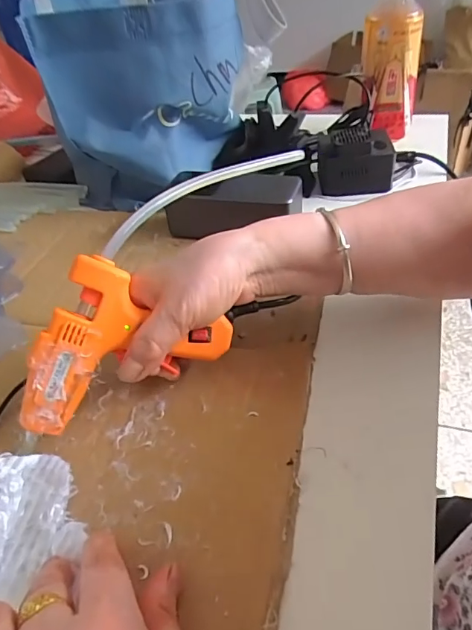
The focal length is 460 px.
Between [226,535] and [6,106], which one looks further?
[6,106]

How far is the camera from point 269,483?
0.269 meters

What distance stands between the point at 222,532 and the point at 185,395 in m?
0.098

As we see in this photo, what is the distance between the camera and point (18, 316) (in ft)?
1.360

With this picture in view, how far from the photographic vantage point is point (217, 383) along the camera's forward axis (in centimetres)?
32.7

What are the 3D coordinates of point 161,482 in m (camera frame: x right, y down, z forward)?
(-0.044, 0.099, 0.274)

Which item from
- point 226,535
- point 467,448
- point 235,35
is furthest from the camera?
point 467,448

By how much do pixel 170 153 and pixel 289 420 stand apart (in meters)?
0.344

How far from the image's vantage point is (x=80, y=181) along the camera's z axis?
23.03 inches

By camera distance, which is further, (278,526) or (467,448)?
(467,448)

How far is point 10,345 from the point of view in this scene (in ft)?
1.266

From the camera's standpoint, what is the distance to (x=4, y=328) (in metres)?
0.400

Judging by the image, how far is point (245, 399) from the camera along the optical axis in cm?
31.5

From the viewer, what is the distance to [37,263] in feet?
1.550

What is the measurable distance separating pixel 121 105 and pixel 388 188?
29.8 cm

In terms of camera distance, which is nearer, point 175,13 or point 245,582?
point 245,582

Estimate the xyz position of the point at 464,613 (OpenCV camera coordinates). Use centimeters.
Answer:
(13.0, 17.0, 26.4)

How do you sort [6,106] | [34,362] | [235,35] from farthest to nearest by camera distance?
1. [6,106]
2. [235,35]
3. [34,362]

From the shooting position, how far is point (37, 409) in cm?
28.0

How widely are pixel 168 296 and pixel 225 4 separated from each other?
0.320m

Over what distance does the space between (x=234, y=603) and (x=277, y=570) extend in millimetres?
27

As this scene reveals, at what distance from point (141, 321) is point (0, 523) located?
137 millimetres

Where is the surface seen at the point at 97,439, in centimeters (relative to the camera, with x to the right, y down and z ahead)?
(-9.0, 8.1, 30.1)
